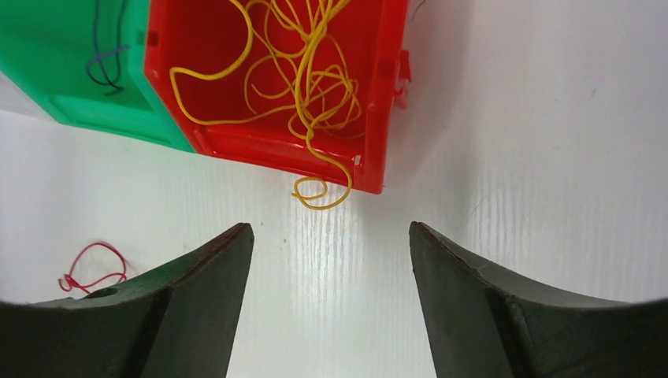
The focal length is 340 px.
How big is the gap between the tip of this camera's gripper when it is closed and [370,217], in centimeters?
7.8

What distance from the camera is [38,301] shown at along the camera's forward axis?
32.2 centimetres

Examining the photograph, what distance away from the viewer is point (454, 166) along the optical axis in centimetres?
20.5

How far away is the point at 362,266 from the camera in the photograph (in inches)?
8.92

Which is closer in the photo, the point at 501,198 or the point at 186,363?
the point at 186,363

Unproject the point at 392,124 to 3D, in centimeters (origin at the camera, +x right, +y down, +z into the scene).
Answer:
(3.8, -4.2, 21.3)

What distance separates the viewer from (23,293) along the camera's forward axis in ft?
1.073

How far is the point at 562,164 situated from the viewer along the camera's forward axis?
18.8 centimetres

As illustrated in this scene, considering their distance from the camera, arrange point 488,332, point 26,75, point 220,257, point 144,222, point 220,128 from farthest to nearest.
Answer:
point 144,222, point 26,75, point 220,128, point 220,257, point 488,332

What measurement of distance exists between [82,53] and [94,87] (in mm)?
23

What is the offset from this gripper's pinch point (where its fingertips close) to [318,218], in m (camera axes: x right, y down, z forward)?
(-0.008, 0.003, 0.083)

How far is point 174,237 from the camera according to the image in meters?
0.269

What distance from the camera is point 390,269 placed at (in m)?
0.221

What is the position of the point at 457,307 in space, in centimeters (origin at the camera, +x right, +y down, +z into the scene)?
(3.5, 3.2, 9.4)

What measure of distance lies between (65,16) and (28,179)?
0.572 feet

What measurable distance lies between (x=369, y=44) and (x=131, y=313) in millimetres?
197

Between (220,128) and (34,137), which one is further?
(34,137)

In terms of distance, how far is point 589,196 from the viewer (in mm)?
186

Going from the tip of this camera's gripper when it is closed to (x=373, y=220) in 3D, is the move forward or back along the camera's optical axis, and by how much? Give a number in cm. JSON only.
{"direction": "forward", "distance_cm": 7.2}

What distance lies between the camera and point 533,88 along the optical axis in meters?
0.189

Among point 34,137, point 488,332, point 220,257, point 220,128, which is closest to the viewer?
point 488,332

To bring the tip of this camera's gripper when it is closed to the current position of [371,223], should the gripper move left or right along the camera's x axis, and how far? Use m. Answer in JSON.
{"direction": "right", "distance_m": 0.027}

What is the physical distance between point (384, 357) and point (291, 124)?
0.167m

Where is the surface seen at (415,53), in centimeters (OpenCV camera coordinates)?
(5.1, -8.3, 20.6)

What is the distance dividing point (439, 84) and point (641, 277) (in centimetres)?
15.3

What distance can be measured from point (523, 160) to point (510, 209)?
2.9 centimetres

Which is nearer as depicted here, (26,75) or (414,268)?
(414,268)
